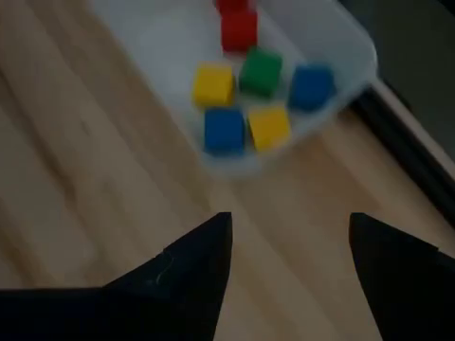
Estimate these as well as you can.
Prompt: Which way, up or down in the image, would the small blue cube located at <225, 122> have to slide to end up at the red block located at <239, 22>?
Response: up

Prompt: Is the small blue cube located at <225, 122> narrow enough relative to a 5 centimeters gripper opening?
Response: Yes.

